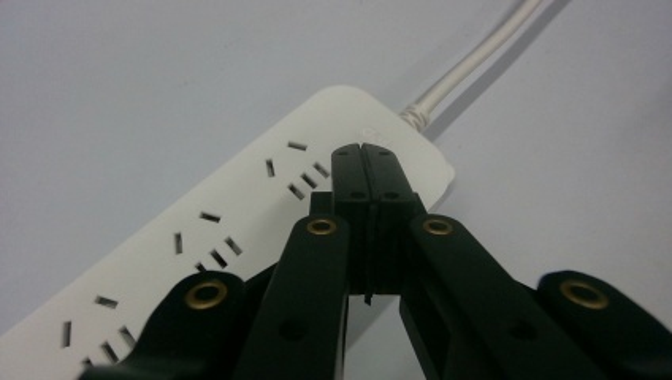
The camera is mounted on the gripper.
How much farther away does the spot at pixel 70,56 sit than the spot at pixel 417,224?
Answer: 0.119 metres.
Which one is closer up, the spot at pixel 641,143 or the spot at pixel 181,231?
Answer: The spot at pixel 181,231.
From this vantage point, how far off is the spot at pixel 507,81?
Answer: 0.189 metres.
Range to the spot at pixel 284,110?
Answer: 0.181 metres.
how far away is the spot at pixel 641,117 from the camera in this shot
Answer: 0.179 metres.
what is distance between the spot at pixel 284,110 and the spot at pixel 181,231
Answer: 0.087 metres.
